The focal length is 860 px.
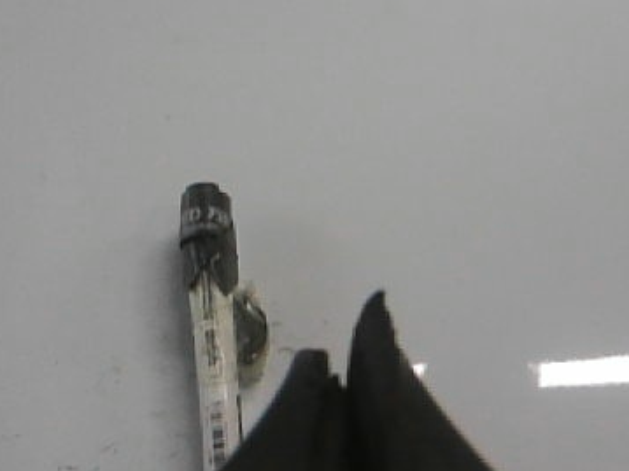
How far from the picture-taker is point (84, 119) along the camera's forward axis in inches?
14.75

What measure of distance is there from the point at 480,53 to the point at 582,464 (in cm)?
17.8

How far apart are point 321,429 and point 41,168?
298 millimetres

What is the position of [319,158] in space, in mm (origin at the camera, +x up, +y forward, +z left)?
(33, 368, -2)

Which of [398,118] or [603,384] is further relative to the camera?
[398,118]

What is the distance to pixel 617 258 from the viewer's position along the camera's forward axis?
1.156 feet

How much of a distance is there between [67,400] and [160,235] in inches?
2.92

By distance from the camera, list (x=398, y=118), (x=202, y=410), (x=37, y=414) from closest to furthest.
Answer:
1. (x=202, y=410)
2. (x=37, y=414)
3. (x=398, y=118)

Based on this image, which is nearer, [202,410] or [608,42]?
[202,410]

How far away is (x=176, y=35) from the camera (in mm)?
383

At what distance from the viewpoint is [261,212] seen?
364mm

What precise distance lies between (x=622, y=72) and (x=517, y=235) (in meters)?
0.088

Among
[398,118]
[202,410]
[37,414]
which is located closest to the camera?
[202,410]

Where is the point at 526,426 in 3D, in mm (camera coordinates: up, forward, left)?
(-75, 339, -84)

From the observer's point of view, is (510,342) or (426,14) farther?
(426,14)

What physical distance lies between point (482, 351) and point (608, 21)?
159mm

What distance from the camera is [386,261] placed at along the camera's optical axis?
1.171ft

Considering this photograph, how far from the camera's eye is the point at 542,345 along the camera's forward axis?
346mm

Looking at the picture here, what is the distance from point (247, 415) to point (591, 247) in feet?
0.513

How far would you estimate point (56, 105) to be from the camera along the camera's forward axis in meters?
0.376

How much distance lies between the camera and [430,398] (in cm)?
10.0

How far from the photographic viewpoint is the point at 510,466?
1.102 ft

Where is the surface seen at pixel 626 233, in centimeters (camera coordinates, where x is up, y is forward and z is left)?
(0.1, 35.4, -13.0)
